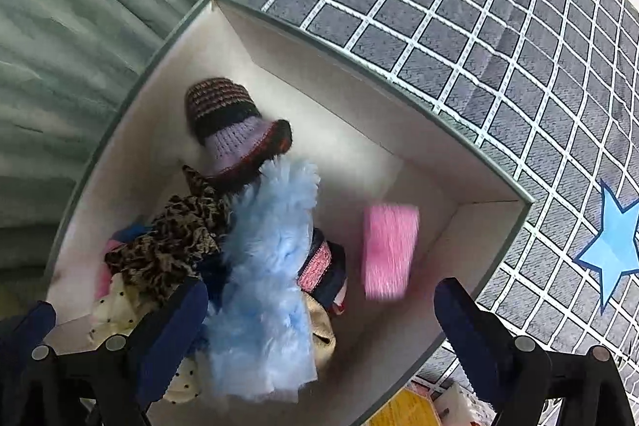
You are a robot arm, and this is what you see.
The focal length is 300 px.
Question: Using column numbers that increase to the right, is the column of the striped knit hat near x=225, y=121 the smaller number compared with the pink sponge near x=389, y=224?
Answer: Yes.

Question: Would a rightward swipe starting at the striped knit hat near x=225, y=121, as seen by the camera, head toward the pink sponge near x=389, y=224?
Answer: Yes.

